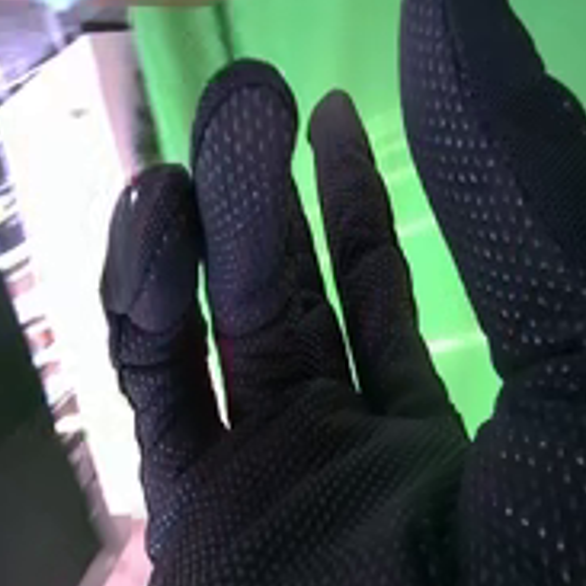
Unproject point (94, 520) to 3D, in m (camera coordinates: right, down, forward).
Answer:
(-0.393, 0.253, 0.709)

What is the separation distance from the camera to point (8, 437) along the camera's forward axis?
0.61 meters

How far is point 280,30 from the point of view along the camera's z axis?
88.5cm

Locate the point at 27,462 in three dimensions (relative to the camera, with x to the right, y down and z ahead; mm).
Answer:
(-468, 168, 627)

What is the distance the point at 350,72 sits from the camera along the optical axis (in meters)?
0.86

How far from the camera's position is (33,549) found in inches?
24.66

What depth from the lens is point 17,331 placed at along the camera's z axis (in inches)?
24.94

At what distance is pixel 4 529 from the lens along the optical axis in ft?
1.96

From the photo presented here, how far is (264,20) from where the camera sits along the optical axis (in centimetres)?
88.9

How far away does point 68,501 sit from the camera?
67.3 cm

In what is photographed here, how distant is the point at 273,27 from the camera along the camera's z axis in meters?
0.89

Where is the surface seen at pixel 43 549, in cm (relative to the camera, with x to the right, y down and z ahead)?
(-44.6, 25.7, 63.7)
